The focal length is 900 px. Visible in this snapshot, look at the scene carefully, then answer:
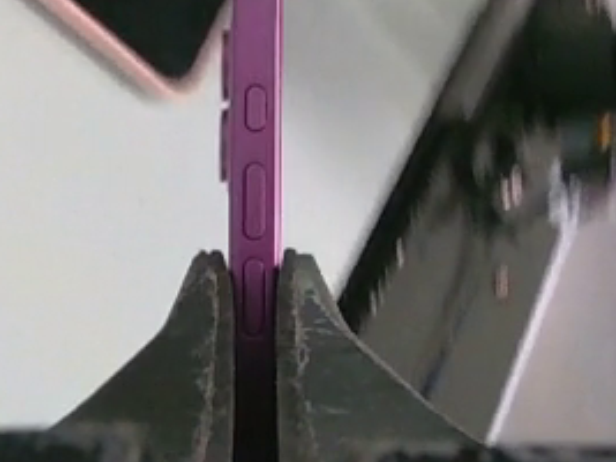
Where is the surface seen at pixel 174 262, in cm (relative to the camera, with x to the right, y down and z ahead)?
(-5.6, 1.2, 37.5)

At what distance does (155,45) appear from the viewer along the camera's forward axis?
1.174 feet

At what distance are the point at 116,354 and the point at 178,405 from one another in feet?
0.92

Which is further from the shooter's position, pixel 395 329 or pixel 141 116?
pixel 395 329

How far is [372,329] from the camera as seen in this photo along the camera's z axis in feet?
1.49

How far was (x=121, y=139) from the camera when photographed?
0.36 metres

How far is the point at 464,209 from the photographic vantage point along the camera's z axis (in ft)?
1.66

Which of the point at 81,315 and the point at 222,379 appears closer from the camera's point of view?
the point at 222,379

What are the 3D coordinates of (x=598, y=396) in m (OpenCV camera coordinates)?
(0.188, 0.106, 0.604)

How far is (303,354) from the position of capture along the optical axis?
9.9cm

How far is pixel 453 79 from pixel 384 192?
9.2 centimetres

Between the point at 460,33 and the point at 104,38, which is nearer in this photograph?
the point at 104,38

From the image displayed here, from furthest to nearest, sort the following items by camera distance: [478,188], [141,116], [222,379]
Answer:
[478,188] > [141,116] > [222,379]

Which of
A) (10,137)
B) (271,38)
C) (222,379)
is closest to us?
(222,379)

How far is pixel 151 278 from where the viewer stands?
36.7 cm

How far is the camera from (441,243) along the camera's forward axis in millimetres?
492

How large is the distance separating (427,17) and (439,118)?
57 mm

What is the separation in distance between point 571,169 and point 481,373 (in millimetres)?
142

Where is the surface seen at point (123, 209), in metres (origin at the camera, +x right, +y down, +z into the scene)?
(-0.074, -0.009, 0.358)

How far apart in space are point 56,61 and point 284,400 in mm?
279

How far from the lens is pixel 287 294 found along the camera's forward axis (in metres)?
0.12

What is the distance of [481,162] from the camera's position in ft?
1.65

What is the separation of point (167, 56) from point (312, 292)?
258mm
